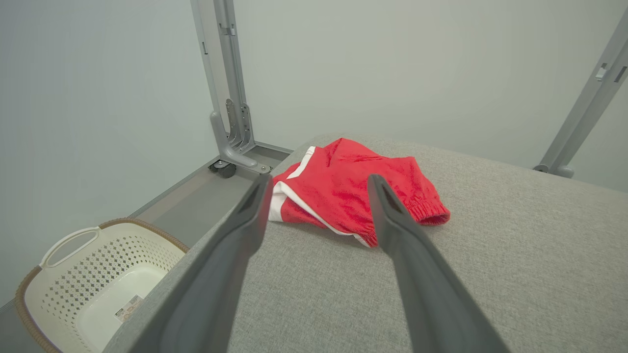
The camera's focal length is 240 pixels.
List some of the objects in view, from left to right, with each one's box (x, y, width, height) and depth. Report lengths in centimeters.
- white laundry basket: [16, 219, 173, 134]; 48.4 cm
- red clothing: [269, 138, 181, 109]; 26.6 cm

